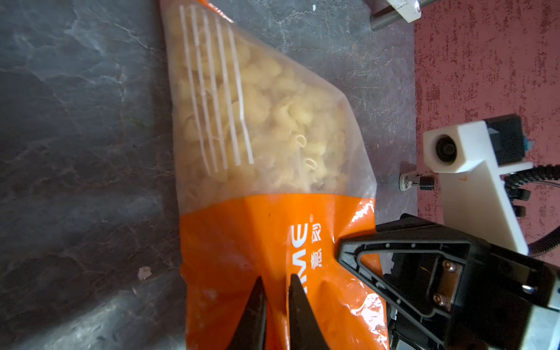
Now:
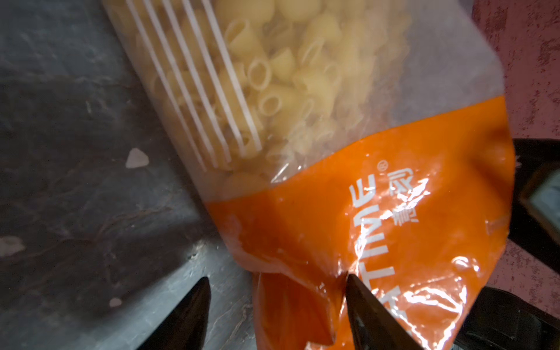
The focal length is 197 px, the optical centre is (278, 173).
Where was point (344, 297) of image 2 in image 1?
moved
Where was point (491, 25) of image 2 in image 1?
[429, 96]
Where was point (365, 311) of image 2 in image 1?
on the gripper
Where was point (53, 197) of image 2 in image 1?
[168, 241]
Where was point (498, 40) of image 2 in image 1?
[435, 106]
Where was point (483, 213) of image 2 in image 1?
moved
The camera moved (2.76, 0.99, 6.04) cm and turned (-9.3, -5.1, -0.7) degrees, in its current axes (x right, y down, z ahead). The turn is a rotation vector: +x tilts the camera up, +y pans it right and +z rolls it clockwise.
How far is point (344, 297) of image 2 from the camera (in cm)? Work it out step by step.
In image 1: it moved, so can't triangulate
Depth ≈ 9.0 cm
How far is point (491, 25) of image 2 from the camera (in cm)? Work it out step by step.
In image 1: (429, 96)
Lens distortion: small, but non-square pixels can throw off triangulation
Depth ≈ 42.2 cm
